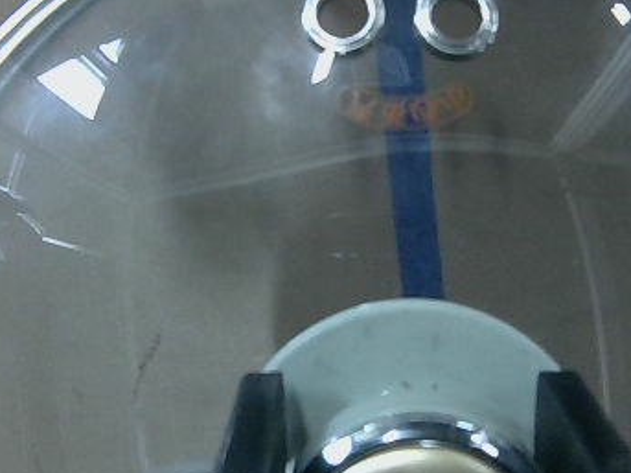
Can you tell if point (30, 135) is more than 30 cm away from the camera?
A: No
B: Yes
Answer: A
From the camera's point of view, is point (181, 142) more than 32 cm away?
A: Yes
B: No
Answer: B
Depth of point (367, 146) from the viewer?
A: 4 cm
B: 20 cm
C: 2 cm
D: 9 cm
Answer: B
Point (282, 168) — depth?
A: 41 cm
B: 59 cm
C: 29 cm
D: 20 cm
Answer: D
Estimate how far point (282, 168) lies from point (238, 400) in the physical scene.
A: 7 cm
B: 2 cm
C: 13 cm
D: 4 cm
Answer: A
